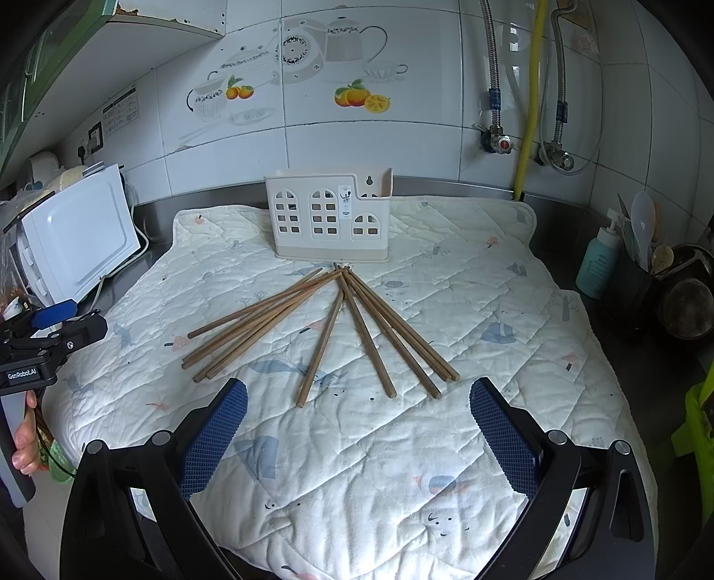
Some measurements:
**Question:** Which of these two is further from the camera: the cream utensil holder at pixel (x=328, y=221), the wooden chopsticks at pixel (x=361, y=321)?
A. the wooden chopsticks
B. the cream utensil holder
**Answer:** B

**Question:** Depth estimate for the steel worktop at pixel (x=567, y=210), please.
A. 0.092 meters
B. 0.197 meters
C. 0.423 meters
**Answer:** C

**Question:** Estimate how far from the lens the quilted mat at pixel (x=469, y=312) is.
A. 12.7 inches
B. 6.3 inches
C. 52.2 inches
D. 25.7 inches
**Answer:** A

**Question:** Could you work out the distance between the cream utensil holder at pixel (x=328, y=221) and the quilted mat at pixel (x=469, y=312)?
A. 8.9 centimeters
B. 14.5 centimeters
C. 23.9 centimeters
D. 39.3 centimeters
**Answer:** C

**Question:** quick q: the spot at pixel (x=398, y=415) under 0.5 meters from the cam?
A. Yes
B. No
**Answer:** A

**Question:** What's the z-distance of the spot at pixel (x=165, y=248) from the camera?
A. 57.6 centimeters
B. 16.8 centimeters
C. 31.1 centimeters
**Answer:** A

